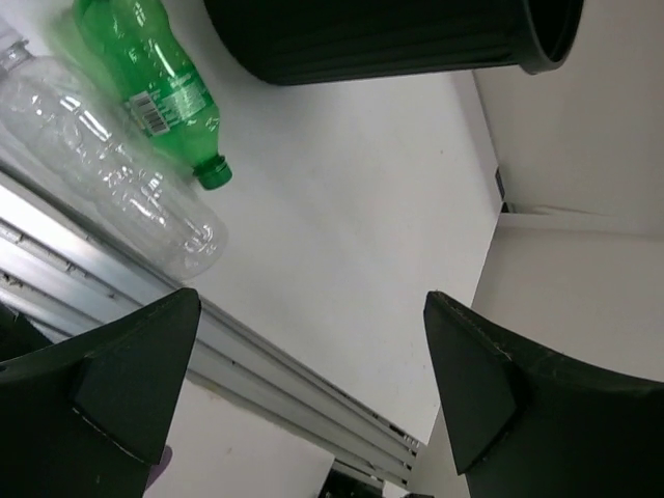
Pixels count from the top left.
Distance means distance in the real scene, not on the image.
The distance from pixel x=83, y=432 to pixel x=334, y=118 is 0.495 m.
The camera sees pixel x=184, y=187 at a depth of 0.329 m.
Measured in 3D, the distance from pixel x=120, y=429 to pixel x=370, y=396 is 0.622 m.
